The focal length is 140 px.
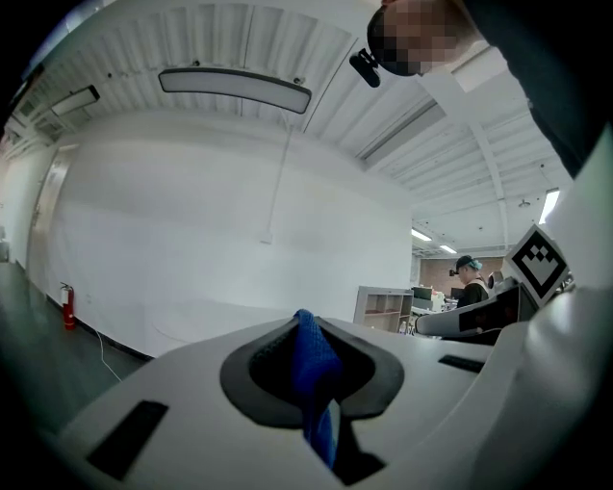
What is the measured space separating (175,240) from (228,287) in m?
0.576

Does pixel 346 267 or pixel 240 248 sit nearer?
pixel 240 248

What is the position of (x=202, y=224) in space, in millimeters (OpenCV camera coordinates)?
(-829, -162, 1014)

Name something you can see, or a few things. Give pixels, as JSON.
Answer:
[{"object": "blue cloth", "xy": [311, 378]}]

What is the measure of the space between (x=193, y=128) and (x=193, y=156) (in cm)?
38.4

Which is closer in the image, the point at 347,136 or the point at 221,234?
the point at 221,234

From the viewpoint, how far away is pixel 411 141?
1.072 meters

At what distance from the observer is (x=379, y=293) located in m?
1.419

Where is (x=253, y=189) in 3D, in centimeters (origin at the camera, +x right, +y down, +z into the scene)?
(-46.2, -49.0, 118.7)

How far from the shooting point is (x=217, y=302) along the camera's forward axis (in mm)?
996

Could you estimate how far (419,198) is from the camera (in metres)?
2.214

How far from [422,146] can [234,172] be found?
203.7 cm

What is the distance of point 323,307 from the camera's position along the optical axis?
1.305 meters

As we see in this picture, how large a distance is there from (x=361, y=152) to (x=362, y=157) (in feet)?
0.268

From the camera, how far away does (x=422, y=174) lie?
1.643 metres

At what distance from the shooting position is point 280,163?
129.8 centimetres

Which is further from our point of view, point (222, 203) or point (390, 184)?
point (390, 184)

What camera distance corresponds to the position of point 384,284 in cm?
160.9
